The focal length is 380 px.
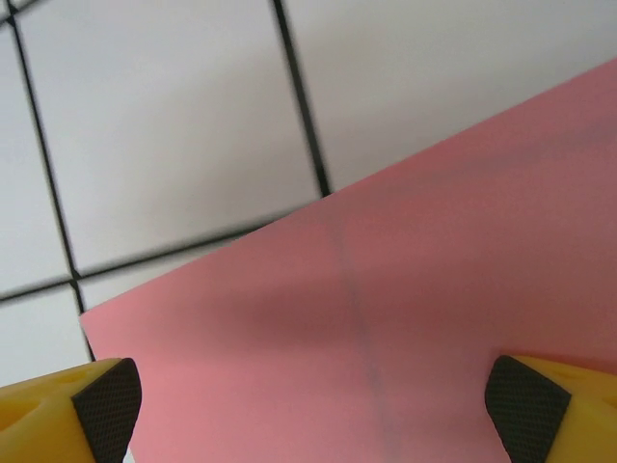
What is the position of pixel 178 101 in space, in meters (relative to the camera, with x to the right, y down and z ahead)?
(-0.040, -0.041, 0.116)

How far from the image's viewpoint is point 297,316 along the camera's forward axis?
0.108 m

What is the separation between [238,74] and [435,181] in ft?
0.206

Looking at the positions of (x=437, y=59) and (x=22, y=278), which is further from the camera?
(x=22, y=278)

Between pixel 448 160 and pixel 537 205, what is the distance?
22 millimetres

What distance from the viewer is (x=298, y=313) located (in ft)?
0.353

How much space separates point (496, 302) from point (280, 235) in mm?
58

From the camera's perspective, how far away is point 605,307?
0.082 m

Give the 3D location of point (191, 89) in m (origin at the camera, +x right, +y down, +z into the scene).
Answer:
(-0.035, -0.044, 0.115)

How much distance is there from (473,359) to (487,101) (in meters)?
0.062

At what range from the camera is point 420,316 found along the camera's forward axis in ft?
0.315

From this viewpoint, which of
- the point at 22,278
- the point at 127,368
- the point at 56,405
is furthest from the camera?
the point at 22,278

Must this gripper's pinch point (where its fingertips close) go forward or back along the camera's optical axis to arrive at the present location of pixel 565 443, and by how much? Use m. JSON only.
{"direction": "back", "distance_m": 0.025}

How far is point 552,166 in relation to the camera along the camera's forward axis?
84 mm

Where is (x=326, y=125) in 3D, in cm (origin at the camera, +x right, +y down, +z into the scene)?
(0.5, -2.9, 10.1)

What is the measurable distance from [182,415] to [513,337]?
0.102 m

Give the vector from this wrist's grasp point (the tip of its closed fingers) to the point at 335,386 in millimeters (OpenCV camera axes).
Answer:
(5, 7, 12)

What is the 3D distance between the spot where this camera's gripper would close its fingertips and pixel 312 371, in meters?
0.015

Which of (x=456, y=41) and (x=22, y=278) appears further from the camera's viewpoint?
(x=22, y=278)

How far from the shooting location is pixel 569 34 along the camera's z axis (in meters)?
0.082

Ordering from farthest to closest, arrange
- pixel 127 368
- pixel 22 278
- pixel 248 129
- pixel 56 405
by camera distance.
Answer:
pixel 22 278
pixel 248 129
pixel 127 368
pixel 56 405

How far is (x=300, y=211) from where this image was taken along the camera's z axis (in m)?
0.105

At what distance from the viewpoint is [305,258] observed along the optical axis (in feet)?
0.346

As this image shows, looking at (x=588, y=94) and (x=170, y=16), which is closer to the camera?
(x=588, y=94)

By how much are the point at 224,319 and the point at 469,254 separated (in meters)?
0.072

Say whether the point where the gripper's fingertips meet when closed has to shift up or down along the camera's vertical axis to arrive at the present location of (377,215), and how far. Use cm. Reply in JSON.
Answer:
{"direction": "up", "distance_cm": 4.0}

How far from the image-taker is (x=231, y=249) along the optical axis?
4.46 inches
